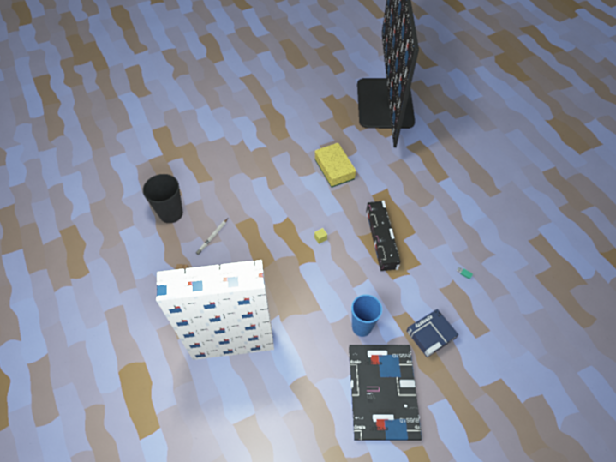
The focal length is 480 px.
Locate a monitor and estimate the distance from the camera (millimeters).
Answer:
(396,66), 1322 millimeters

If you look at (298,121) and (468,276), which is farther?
(298,121)

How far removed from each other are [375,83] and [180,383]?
3.565 feet

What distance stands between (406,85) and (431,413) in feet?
2.464

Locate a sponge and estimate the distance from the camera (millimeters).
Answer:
(335, 165), 1352 millimeters

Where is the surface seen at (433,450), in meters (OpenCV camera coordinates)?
(0.255, 0.448, 0.991)

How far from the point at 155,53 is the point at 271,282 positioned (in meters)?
0.987

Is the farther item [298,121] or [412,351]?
[298,121]

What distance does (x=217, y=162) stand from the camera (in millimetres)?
1409

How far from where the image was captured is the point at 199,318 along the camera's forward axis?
0.905 meters

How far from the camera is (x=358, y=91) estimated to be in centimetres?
156.0

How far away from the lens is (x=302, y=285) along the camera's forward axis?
119.4 cm

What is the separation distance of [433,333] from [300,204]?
0.486 metres

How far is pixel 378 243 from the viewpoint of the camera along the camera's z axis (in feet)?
3.983

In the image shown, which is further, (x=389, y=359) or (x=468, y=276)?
(x=468, y=276)

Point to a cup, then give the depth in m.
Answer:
(365, 312), 1.117 m

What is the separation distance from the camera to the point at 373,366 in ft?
3.513

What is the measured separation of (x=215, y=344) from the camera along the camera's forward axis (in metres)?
1.025

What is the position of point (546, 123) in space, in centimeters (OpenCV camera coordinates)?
(72.2, -32.7, 149.8)

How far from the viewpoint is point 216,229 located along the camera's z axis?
1.271m
